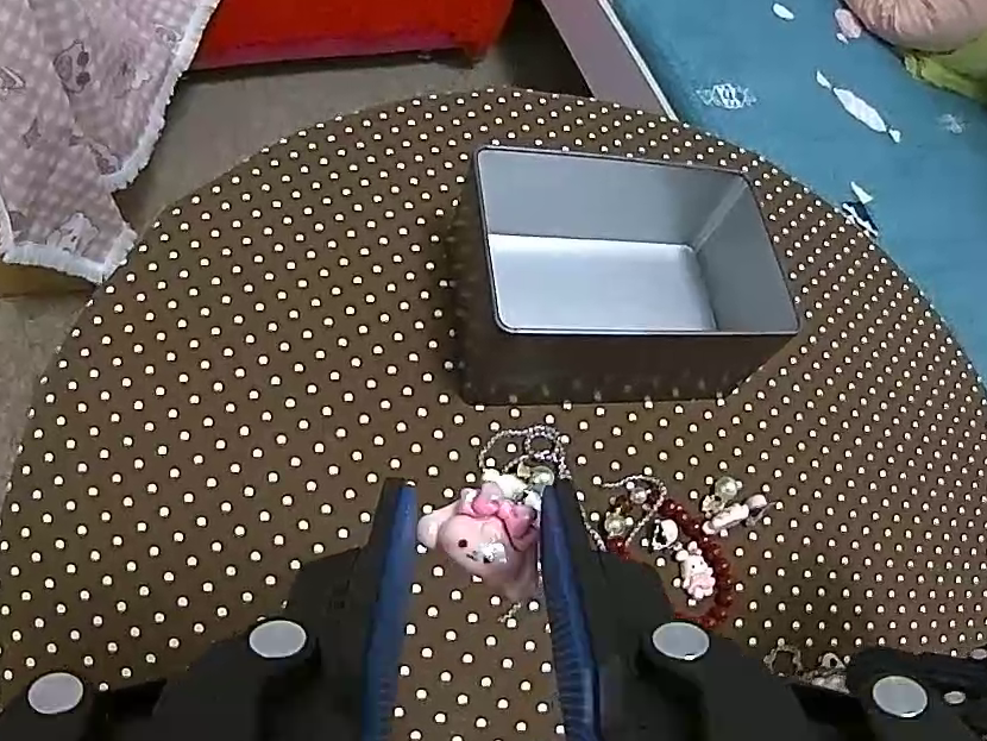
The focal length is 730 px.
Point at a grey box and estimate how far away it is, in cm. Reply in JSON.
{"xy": [604, 280], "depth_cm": 37.4}
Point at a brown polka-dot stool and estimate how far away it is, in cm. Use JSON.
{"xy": [227, 408], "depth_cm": 30.2}
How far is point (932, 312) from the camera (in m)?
0.429
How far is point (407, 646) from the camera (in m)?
0.268
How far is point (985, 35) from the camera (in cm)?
102.0
